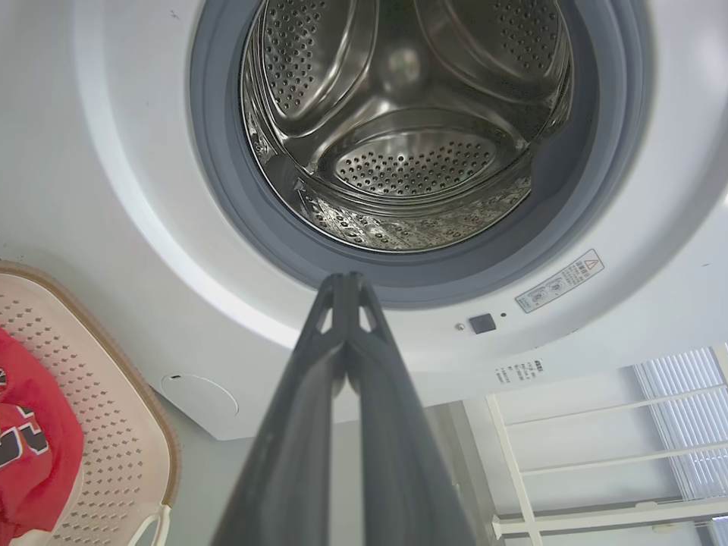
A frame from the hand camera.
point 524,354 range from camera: 39 centimetres
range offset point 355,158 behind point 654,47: 48 centimetres
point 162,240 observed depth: 36 centimetres
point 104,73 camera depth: 28 centimetres
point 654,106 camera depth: 25 centimetres
